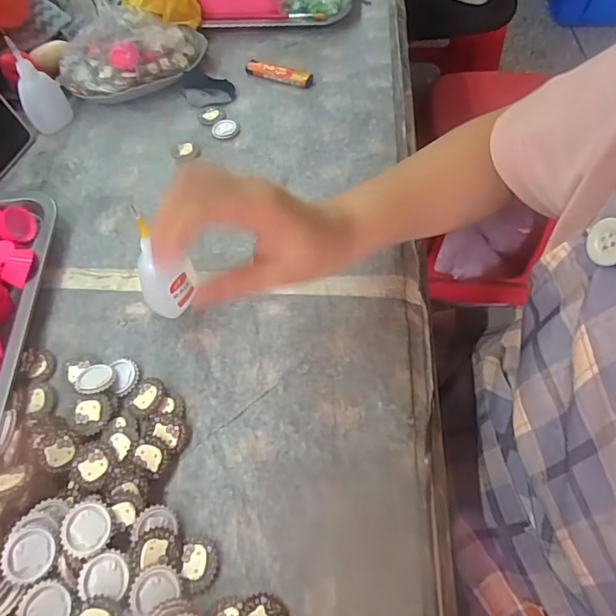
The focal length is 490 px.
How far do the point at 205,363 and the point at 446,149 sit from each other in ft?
0.82

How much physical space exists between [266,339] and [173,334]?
0.07 meters

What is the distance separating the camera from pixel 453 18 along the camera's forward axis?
974 millimetres

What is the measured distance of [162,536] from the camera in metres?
0.30

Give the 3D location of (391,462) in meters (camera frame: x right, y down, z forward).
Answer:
(0.051, 0.094, 0.334)

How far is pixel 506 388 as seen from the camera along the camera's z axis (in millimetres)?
395

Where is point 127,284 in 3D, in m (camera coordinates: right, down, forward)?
(-0.154, -0.021, 0.406)

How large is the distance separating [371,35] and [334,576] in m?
0.54

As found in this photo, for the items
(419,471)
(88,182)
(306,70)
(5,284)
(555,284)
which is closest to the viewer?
(555,284)

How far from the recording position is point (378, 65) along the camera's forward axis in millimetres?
525

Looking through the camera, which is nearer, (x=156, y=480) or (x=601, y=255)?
(x=601, y=255)

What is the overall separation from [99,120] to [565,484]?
52.0 centimetres

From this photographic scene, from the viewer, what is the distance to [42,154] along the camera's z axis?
47.9 centimetres

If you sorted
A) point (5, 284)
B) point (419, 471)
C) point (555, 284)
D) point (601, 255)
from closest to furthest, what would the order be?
point (601, 255) < point (555, 284) < point (419, 471) < point (5, 284)

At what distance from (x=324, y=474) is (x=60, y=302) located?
0.25 m

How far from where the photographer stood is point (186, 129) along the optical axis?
0.49 m

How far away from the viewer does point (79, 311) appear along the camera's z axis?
0.39m

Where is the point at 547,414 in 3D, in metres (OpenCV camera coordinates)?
(0.136, 0.058, 0.309)

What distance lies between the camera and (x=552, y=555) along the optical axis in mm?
338

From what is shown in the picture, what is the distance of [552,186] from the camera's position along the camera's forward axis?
316 mm

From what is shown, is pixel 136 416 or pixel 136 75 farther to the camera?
pixel 136 75

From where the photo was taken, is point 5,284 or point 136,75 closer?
point 5,284

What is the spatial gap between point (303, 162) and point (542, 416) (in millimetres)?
288
